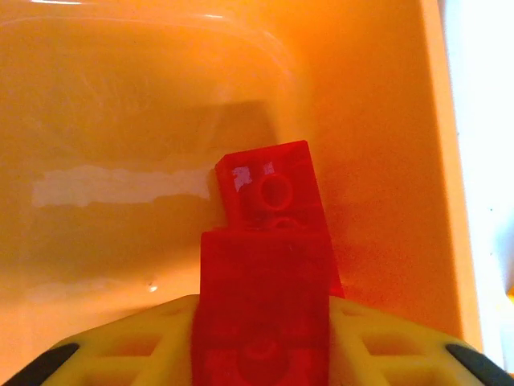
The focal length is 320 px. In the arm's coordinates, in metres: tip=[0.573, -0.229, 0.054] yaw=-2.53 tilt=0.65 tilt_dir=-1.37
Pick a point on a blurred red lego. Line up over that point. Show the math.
Blurred red lego: pixel (265, 297)
Where the gripper would land: (260, 310)
Offset right in the image ≈ -0.004 m
Offset up in the image ≈ 0.006 m
Image right, in the arm's axes = (cos(yaw), sin(yaw)) = (cos(-2.53), sin(-2.53)) = (-0.819, -0.574)
Image up, in the arm's axes = (-sin(yaw), cos(yaw)) = (0.574, -0.819)
Move = offset right × image right + offset up × image up = -0.004 × (-0.819, -0.574) + 0.006 × (0.574, -0.819) = (0.007, -0.003) m
New position = tip + move = (0.573, -0.229) + (0.007, -0.003) = (0.580, -0.232) m
Distance to move = √(0.007² + (-0.003)²) = 0.008 m
Already lined up (within 0.02 m)? 0.008 < 0.02, so yes
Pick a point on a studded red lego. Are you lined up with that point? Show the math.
Studded red lego: pixel (269, 189)
Where the gripper would land: (260, 310)
Offset right in the image ≈ 0.006 m
Offset up in the image ≈ 0.038 m
Image right, in the arm's axes = (cos(yaw), sin(yaw)) = (cos(-2.53), sin(-2.53)) = (-0.819, -0.574)
Image up, in the arm's axes = (-sin(yaw), cos(yaw)) = (0.574, -0.819)
Move = offset right × image right + offset up × image up = 0.006 × (-0.819, -0.574) + 0.038 × (0.574, -0.819) = (0.017, -0.035) m
New position = tip + move = (0.573, -0.229) + (0.017, -0.035) = (0.590, -0.264) m
Distance to move = √(0.017² + (-0.035)²) = 0.039 m
Lined up (within 0.02 m)? 0.039 ≥ 0.02, so no
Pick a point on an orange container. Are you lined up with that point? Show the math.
Orange container: pixel (120, 121)
Where the gripper would land: (260, 310)
Offset right in the image ≈ -0.046 m
Offset up in the image ≈ 0.065 m
Image right, in the arm's axes = (cos(yaw), sin(yaw)) = (cos(-2.53), sin(-2.53)) = (-0.819, -0.574)
Image up, in the arm's axes = (-sin(yaw), cos(yaw)) = (0.574, -0.819)
Move = offset right × image right + offset up × image up = -0.046 × (-0.819, -0.574) + 0.065 × (0.574, -0.819) = (0.075, -0.027) m
New position = tip + move = (0.573, -0.229) + (0.075, -0.027) = (0.648, -0.256) m
Distance to move = √(0.075² + (-0.027)²) = 0.080 m
Lined up (within 0.02 m)? 0.080 ≥ 0.02, so no
